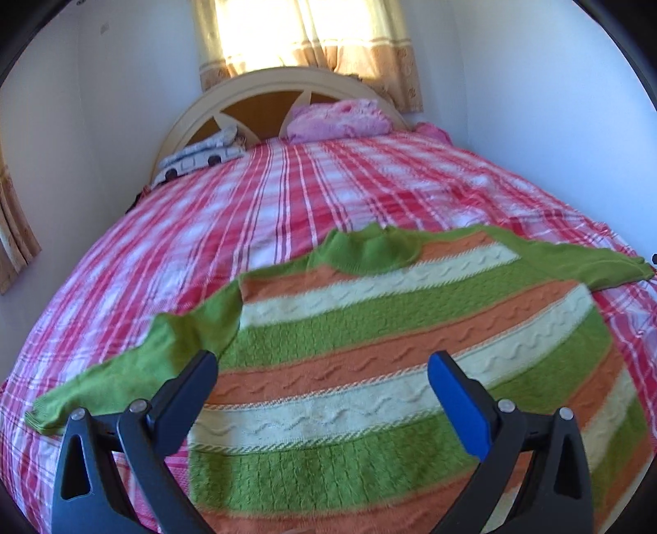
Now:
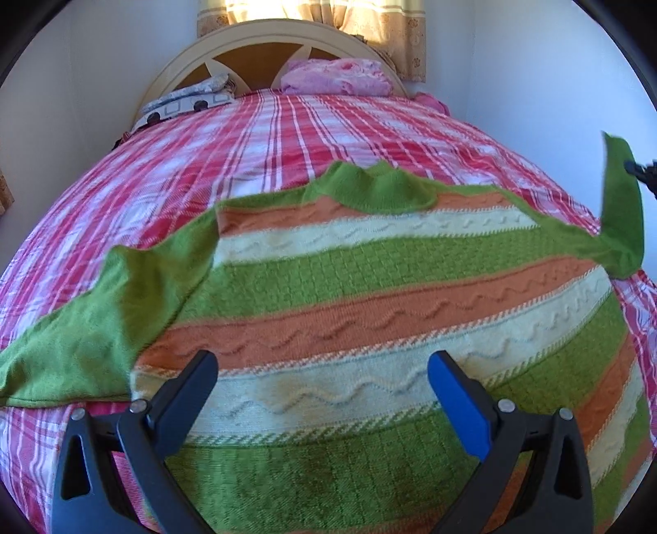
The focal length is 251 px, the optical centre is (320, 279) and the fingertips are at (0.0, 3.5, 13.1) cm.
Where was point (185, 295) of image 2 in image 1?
[221, 352]
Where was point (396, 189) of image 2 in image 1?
[381, 252]
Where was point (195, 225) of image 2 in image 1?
[223, 294]
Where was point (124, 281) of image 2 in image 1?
[171, 341]
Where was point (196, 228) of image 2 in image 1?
[224, 296]
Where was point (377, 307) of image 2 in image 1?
[357, 355]
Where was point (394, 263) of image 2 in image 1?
[374, 319]
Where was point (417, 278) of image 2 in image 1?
[391, 329]
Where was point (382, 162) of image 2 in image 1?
[373, 222]
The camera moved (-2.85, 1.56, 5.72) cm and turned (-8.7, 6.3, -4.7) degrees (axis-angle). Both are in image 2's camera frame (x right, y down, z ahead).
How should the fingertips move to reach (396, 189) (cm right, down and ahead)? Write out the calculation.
In image 1: (381, 252)
Lens distortion: too large to triangulate
Estimated depth: about 22.0 cm
Right of the camera: about 7.2 cm
Down from the camera: about -8.6 cm
Offset = (right, down, depth) - fingertips = (7.2, -8.6, 22.0) - (0.0, 3.5, 13.1) = (7.2, -12.1, 8.9) cm
Between the fingers? no
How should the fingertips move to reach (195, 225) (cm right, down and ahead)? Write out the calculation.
In image 1: (223, 294)
Lens distortion: too large to triangulate
Estimated depth: about 21.5 cm
Right of the camera: about -12.0 cm
Down from the camera: about -5.2 cm
Offset = (right, down, depth) - fingertips = (-12.0, -5.2, 21.5) - (0.0, 3.5, 13.1) = (-12.0, -8.7, 8.4) cm
Between the fingers? no
